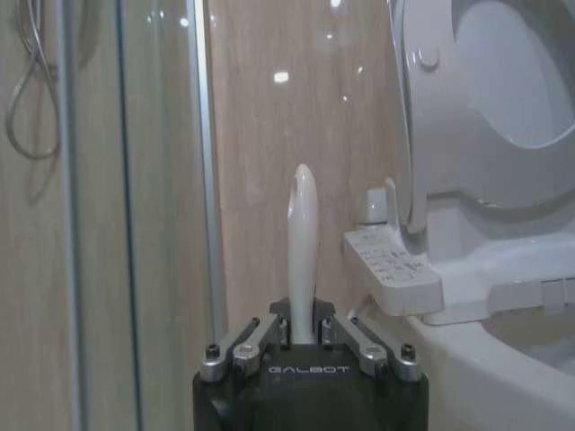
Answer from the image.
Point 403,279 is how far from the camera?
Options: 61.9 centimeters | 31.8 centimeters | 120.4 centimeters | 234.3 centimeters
31.8 centimeters
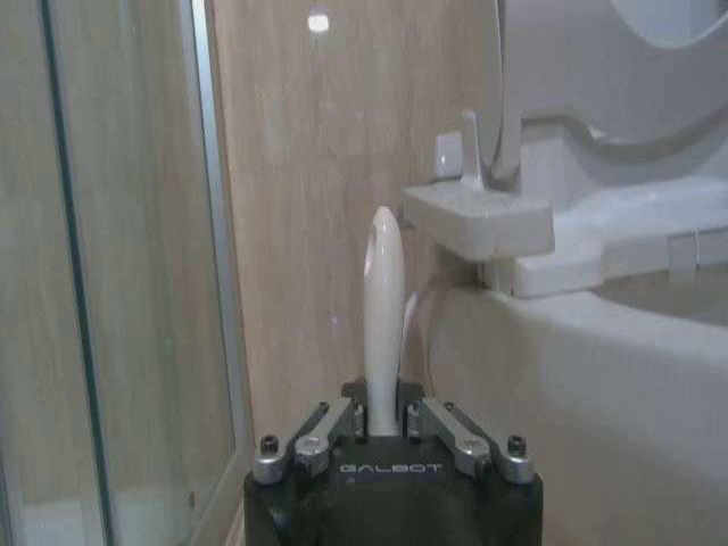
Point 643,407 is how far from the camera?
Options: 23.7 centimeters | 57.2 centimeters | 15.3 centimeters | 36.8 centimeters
23.7 centimeters
